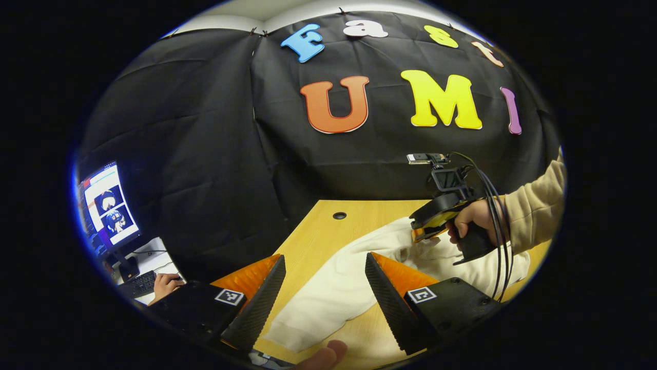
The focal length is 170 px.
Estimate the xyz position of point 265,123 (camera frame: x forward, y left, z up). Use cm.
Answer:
(67.8, 29.0, 35.2)

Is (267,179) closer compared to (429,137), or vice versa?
(429,137)

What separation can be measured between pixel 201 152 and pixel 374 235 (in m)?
0.738

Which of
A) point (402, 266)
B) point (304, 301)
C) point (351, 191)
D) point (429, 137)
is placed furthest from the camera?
point (351, 191)

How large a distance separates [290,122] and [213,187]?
18.47 inches

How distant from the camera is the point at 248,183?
70.2cm

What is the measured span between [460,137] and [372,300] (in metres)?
0.656

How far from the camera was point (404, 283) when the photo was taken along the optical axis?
82mm

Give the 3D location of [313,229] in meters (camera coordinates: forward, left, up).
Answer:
(0.516, 0.043, -0.149)

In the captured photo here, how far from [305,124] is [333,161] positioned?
0.227m

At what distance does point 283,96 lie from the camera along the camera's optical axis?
2.049 ft

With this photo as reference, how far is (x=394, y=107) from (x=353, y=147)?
254 millimetres

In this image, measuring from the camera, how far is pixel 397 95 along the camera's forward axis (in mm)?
495

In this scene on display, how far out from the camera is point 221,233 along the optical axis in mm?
625

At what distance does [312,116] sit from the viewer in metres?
0.646

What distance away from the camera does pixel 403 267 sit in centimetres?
10.5

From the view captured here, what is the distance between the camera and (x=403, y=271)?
9.8cm

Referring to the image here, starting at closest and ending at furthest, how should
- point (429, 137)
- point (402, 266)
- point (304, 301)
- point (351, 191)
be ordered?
point (402, 266) < point (304, 301) < point (429, 137) < point (351, 191)

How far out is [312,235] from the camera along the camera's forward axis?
486 mm

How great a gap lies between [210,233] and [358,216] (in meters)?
0.652

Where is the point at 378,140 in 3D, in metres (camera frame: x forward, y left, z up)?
(0.585, -0.197, 0.216)

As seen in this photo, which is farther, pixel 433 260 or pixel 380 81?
pixel 380 81

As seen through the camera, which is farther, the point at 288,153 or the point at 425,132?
the point at 288,153
